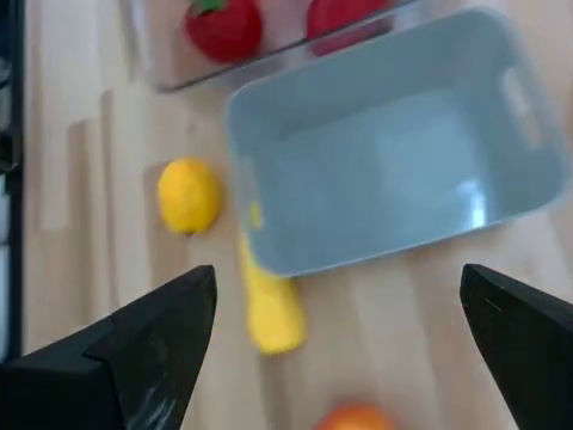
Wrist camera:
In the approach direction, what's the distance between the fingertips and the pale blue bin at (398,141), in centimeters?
22.4

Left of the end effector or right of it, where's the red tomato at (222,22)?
left

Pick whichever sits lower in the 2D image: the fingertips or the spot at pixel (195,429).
the spot at pixel (195,429)

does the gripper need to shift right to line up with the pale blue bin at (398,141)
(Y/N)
Y

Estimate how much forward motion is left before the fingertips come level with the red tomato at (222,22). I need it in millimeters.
255

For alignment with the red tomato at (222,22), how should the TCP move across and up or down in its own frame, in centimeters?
7.6 to the left and 9.7 up

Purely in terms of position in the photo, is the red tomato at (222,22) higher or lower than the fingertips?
higher

